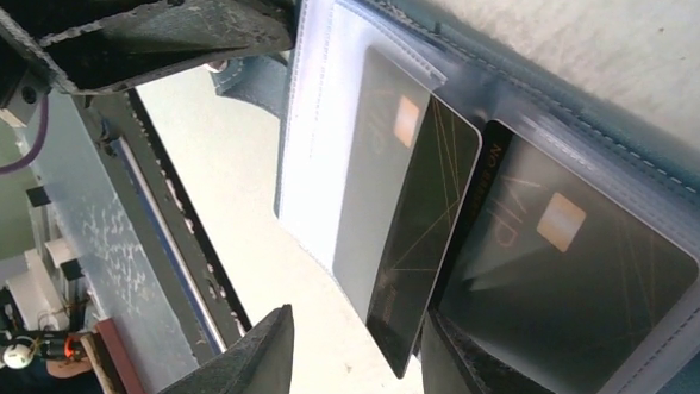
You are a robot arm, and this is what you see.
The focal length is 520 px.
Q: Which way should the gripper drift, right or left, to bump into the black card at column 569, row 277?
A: right
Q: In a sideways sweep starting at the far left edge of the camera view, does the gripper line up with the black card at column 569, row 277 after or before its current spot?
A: after
